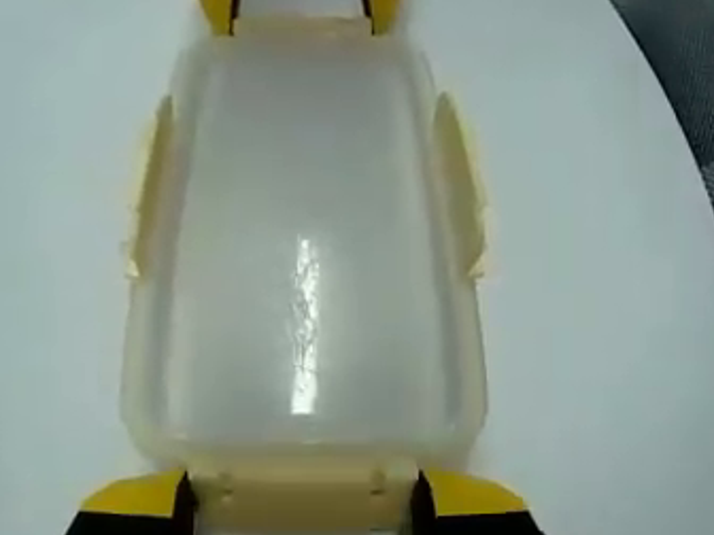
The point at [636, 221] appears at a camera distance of 16.7 cm.
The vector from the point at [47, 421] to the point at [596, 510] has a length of 18.9 cm.
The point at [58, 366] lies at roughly 12.7 cm from the camera.
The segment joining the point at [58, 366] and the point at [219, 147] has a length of 9.5 cm.
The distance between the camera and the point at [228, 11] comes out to 16.4 cm.
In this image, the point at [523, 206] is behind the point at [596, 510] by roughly 4.2 cm.
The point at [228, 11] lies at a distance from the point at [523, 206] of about 14.6 cm.
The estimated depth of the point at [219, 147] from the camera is 14.8 cm.
